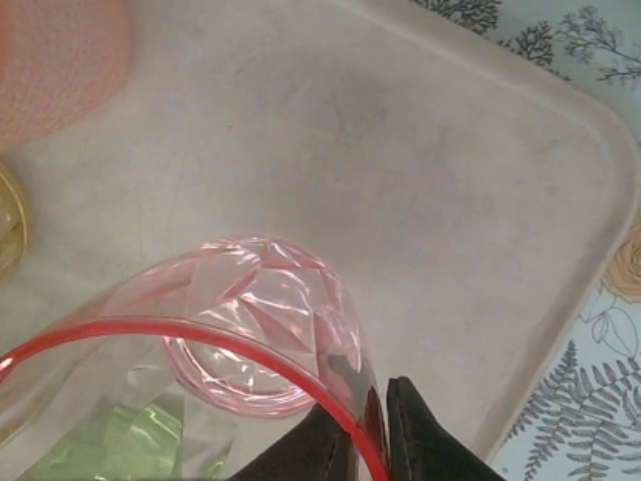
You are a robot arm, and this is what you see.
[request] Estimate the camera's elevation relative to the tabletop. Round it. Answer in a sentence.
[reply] The camera is at 24 centimeters.
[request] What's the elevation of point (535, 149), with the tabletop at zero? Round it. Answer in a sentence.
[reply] It's 0 centimeters up.
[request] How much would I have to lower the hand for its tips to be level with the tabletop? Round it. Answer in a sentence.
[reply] The tips are 10 centimeters up.
